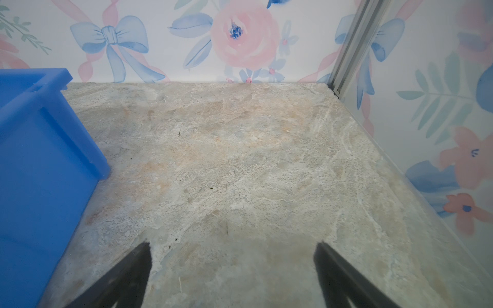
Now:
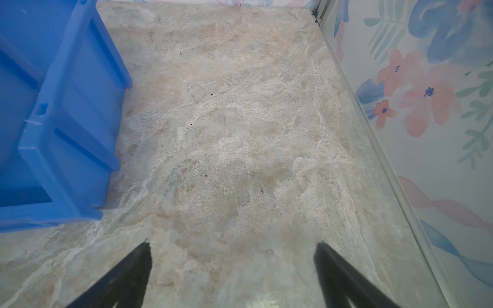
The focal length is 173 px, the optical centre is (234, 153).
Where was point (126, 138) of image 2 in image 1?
[70, 267]
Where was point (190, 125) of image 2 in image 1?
[175, 240]
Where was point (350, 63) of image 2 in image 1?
[387, 138]
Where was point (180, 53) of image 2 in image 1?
[179, 133]
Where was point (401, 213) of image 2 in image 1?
out of view
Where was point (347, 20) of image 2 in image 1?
[372, 93]
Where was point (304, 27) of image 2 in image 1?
[323, 100]
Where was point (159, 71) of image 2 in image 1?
[148, 157]
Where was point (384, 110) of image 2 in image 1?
[467, 208]
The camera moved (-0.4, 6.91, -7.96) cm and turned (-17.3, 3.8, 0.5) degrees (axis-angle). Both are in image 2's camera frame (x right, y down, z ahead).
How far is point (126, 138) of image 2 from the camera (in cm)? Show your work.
Match in image 1: (70, 267)
Lens distortion: small, but non-square pixels can throw off triangulation
Depth by eye ~ 24.9 cm
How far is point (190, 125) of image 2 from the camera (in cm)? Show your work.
Match in image 1: (175, 240)
Lens distortion: small, but non-square pixels can throw off triangulation
Depth by eye ~ 26.6 cm
